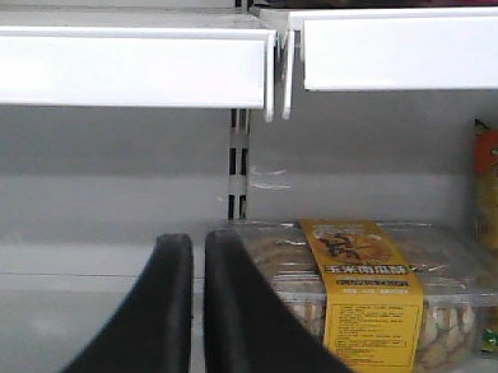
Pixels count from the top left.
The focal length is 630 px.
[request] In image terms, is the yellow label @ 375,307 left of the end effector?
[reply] No
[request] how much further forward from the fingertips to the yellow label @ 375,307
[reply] About 11.7 inches
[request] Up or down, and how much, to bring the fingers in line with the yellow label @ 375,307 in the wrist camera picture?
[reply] Down 9.2 inches
